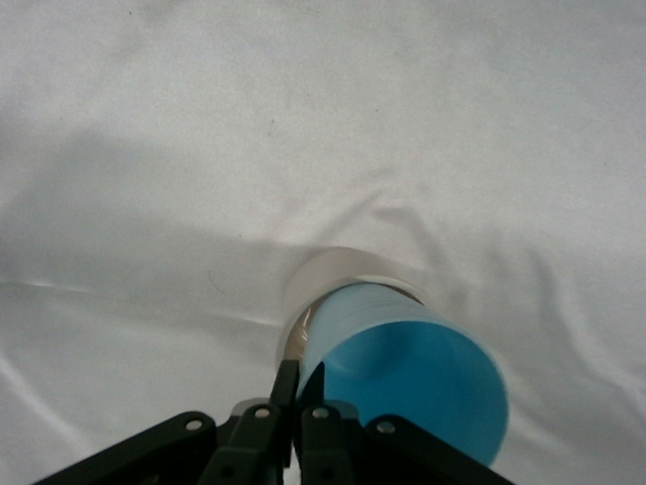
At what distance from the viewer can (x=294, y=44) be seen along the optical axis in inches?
9.71

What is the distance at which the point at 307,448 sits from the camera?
0.095 meters

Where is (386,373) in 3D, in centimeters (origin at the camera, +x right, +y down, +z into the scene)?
(3.3, 7.0, 21.7)

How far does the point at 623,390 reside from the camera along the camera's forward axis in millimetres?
325

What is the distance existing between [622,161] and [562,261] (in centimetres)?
8.3

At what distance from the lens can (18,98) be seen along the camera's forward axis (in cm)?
23.9

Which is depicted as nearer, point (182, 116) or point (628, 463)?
point (182, 116)

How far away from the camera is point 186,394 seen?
29.3 centimetres

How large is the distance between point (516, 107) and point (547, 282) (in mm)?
132

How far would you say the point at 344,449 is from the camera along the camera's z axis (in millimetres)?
95

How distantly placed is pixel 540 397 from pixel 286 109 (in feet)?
0.989

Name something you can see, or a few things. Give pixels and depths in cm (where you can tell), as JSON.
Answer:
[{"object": "white mug", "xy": [339, 272]}, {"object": "blue cup", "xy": [414, 374], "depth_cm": 20.6}]

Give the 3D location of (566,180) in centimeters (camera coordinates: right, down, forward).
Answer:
(17.5, -4.8, 28.2)

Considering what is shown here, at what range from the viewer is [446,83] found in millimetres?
260

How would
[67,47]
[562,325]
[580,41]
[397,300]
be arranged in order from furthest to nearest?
[562,325], [580,41], [67,47], [397,300]

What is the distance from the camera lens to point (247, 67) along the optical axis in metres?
0.247

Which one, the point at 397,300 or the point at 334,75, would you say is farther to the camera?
the point at 334,75

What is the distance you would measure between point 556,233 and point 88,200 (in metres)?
0.331
